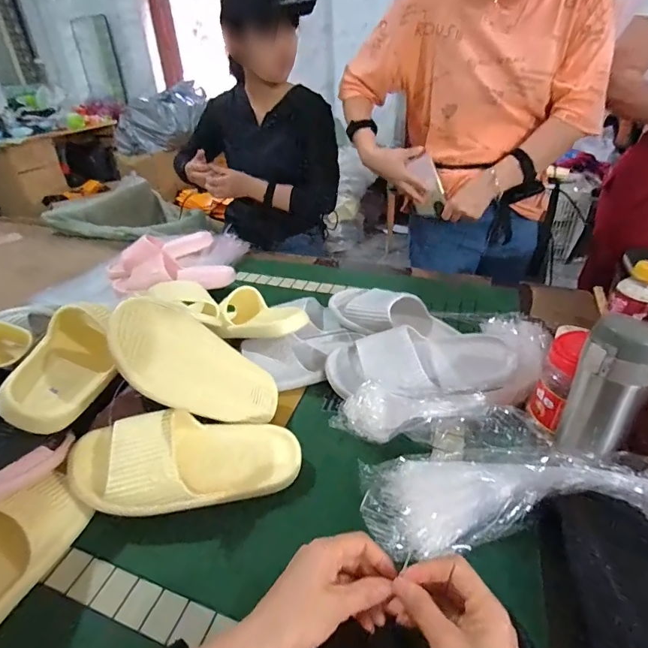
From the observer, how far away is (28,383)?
468mm

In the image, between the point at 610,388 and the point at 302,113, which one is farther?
the point at 302,113

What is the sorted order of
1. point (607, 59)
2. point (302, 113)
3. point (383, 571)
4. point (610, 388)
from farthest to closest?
point (302, 113), point (607, 59), point (610, 388), point (383, 571)

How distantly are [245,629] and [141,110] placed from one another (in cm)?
265.0

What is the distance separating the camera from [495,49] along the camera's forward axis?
77.3cm

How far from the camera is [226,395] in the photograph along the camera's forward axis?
56.3cm

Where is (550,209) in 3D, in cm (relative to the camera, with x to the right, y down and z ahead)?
(50.9, -25.8, 95.5)

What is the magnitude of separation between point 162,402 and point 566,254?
2354mm

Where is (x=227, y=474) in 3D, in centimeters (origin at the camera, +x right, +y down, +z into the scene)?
(-11.5, 17.9, 50.3)

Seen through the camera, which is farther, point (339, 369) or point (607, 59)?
point (607, 59)

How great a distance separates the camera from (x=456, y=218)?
2.923 ft

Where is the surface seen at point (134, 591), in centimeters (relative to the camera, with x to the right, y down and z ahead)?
(-19.3, 27.0, 42.8)

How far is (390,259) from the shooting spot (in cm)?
261.1

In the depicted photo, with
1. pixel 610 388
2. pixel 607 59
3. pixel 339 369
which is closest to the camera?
pixel 610 388

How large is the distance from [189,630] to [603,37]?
1074 mm

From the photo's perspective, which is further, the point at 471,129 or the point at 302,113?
the point at 302,113

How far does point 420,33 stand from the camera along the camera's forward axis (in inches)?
31.29

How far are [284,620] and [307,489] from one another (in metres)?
0.210

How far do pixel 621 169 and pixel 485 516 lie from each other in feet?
3.191

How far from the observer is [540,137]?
0.821 metres

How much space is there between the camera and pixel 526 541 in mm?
463

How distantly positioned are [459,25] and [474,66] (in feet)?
0.247

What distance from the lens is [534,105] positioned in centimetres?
80.8
